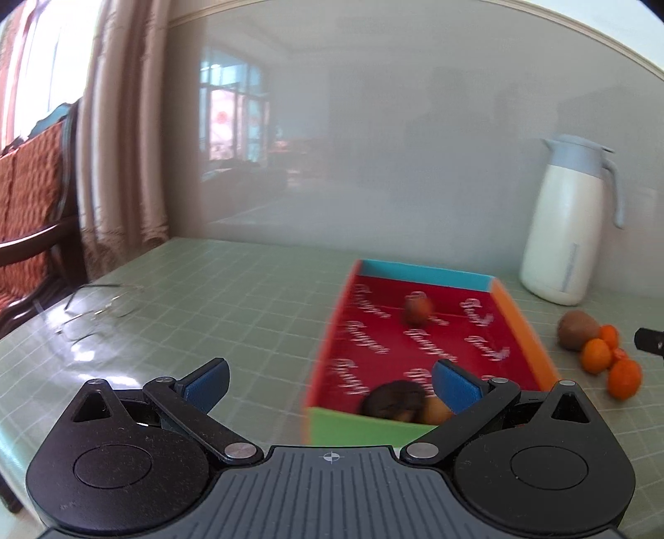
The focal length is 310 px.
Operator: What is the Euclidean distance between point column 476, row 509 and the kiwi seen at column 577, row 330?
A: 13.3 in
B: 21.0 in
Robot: A
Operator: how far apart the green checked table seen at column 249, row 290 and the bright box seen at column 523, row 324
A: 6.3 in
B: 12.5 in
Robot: B
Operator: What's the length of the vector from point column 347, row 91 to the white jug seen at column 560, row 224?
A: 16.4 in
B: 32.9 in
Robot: A
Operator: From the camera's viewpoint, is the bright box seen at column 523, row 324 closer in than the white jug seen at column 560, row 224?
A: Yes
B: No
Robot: A
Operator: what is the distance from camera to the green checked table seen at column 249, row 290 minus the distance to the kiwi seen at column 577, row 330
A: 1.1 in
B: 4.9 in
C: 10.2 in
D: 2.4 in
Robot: B
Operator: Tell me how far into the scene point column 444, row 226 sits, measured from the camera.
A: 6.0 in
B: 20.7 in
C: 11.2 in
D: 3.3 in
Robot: B
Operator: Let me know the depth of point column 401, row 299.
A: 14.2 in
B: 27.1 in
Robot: A
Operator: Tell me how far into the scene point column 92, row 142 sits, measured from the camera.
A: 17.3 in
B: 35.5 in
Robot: A
